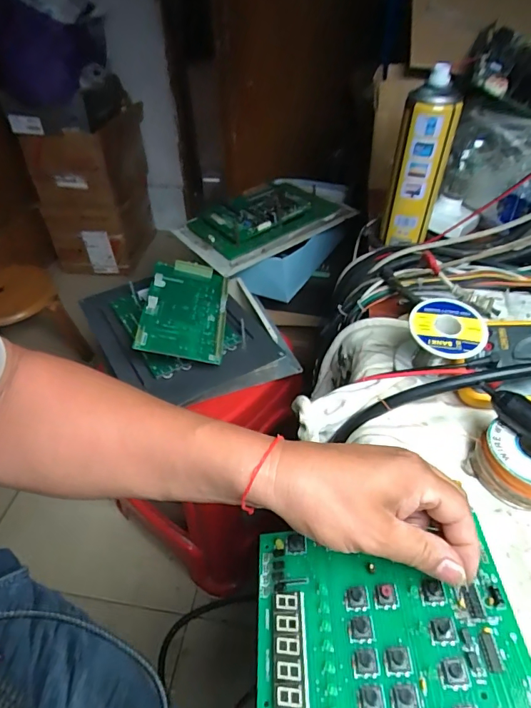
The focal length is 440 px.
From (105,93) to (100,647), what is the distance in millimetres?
1402

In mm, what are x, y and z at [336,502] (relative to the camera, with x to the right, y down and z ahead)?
(41, 86, 252)

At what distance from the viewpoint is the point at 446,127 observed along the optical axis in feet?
1.676

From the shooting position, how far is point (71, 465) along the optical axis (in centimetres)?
29.1

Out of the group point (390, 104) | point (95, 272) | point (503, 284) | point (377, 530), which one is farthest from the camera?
point (95, 272)

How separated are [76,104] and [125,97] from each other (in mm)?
239

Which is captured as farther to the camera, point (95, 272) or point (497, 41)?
point (95, 272)

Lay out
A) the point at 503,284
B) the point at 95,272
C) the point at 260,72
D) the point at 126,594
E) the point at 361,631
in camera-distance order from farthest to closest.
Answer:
1. the point at 95,272
2. the point at 260,72
3. the point at 126,594
4. the point at 503,284
5. the point at 361,631

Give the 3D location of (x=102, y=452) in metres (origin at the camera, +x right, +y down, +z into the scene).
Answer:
(-0.109, 0.066, 0.291)

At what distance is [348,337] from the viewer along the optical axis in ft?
1.649

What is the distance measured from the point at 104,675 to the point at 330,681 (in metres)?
0.209

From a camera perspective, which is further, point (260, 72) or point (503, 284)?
point (260, 72)

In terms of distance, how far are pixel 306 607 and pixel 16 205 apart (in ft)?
5.222

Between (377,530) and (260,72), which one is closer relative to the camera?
(377,530)

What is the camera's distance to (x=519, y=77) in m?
0.588

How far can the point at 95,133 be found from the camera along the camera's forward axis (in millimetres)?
1267

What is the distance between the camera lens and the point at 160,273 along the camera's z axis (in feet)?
2.237

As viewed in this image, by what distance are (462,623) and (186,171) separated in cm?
171.6

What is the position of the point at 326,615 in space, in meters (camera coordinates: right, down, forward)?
(0.040, 0.172, 0.287)

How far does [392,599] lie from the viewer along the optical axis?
0.284 meters

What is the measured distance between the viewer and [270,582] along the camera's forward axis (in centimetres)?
31.1

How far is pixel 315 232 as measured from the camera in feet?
2.609

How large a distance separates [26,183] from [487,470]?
5.142 feet
